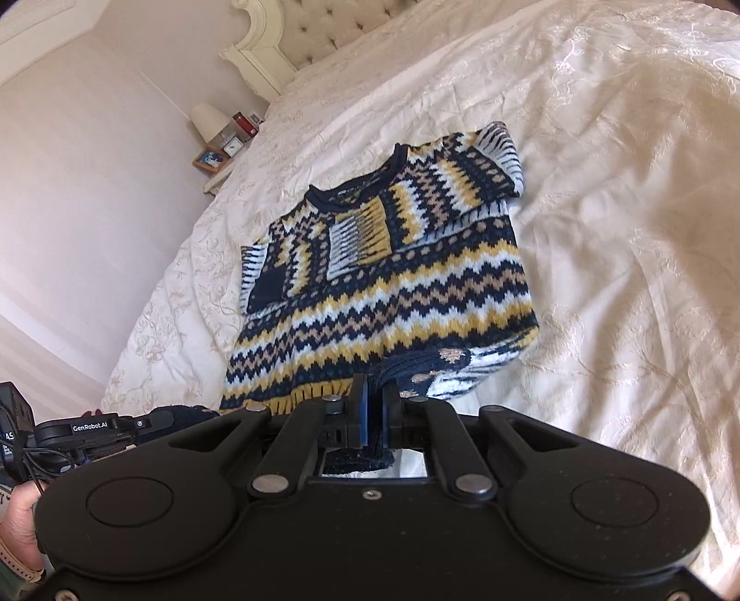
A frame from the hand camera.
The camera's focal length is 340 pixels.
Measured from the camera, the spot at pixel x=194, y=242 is 830 millimetres away.
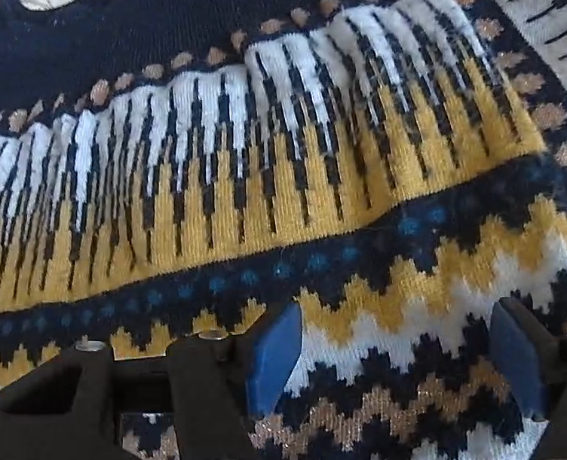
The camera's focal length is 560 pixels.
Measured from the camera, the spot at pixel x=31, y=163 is 239 millimetres away.
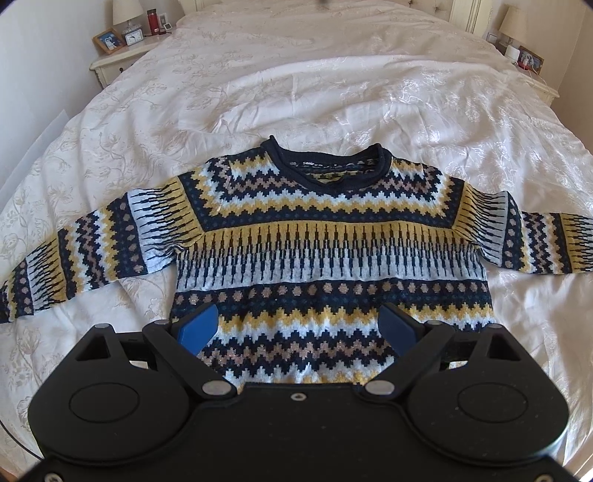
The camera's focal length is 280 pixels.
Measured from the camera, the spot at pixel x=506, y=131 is 484 millimetres away.
